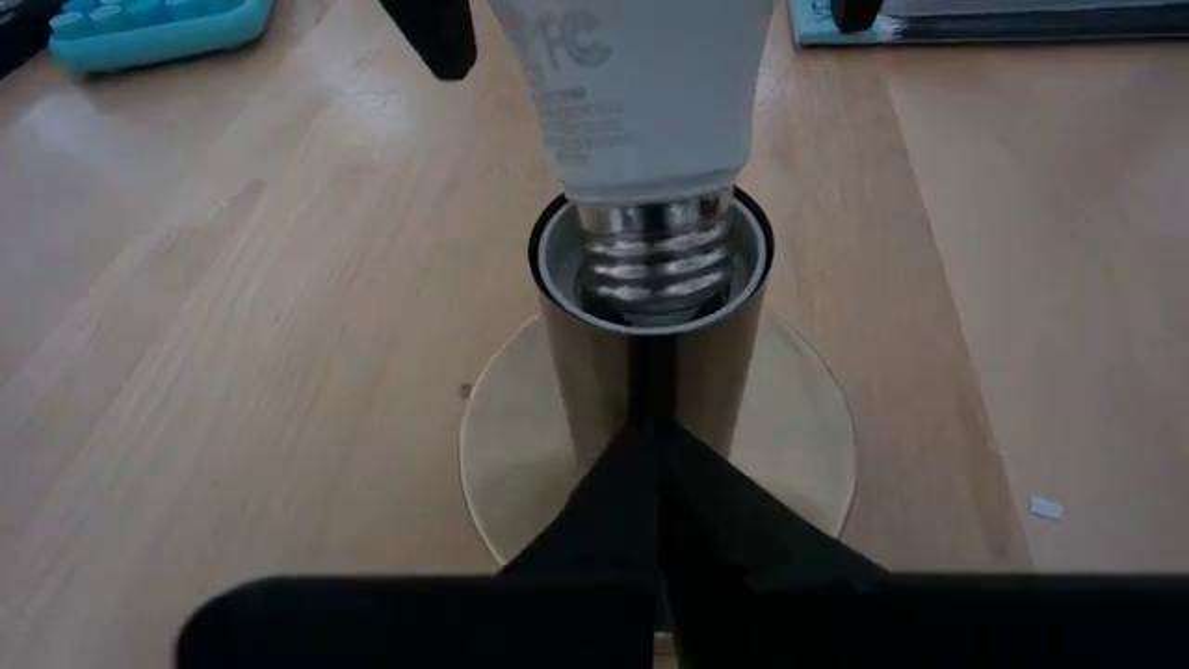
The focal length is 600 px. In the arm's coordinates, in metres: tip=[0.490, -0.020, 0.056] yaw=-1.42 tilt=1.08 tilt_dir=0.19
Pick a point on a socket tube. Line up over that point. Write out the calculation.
Socket tube: at (651, 400)
Going straight down, the gripper lands at: (654, 444)
Error right in the image ≈ 0.000 m
Error up in the image ≈ 0.000 m
Image right, in the arm's axes = (cos(yaw), sin(yaw)) = (cos(-1.42), sin(-1.42)) = (0.150, -0.989)
Image up, in the arm's axes = (-sin(yaw), cos(yaw)) = (0.989, 0.150)
Move = error right · image right + error up · image up = 0.000 · (0.150, -0.989) + 0.000 · (0.989, 0.150) = (0.000, 0.000) m
Goal = tip + move = (0.490, -0.020) + (0.000, 0.000) = (0.490, -0.020) m
Distance to move = √(0.000² + 0.000²) = 0.000 m
Already lined up (within 0.02 m)? 0.000 < 0.02, so yes
